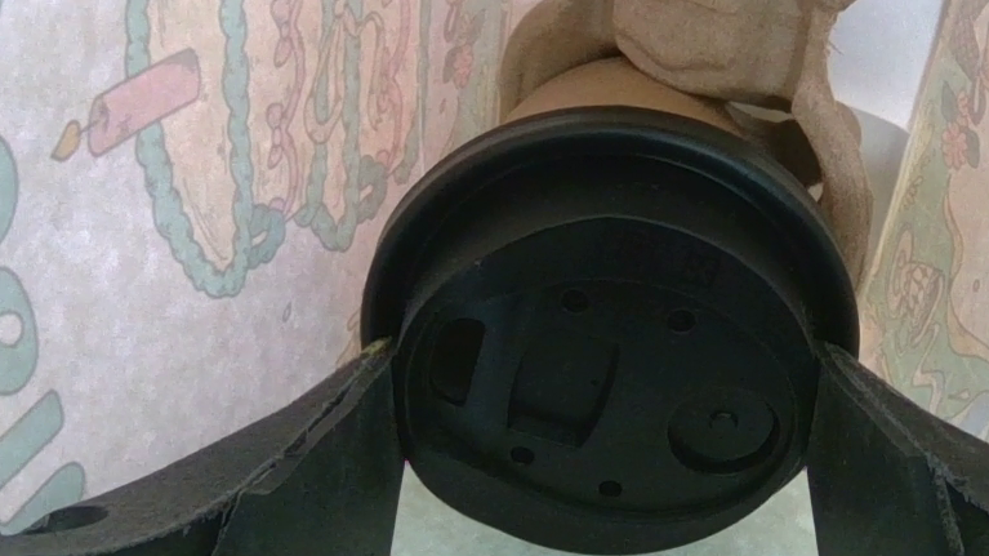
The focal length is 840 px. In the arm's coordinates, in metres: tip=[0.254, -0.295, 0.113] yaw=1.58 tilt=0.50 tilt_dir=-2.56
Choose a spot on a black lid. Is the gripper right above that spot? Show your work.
Black lid: at (593, 271)
Where the gripper would land: (611, 367)
Offset right in the picture ≈ 0.000 m
Offset up in the picture ≈ 0.025 m
Picture right, in the arm's axes = (cos(yaw), sin(yaw)) = (cos(1.58), sin(1.58)) = (-0.009, 1.000)
Picture up, in the arm's axes = (-sin(yaw), cos(yaw)) = (-1.000, -0.009)
Move = offset right × picture right + offset up × picture up = 0.000 × (-0.009, 1.000) + 0.025 × (-1.000, -0.009) = (-0.025, 0.000) m
Target = tip + move = (0.254, -0.295) + (-0.025, 0.000) = (0.229, -0.295) m
Distance to move = √((-0.025)² + 0.000²) = 0.025 m
Lined up (within 0.02 m)? 0.025 ≥ 0.02, so no
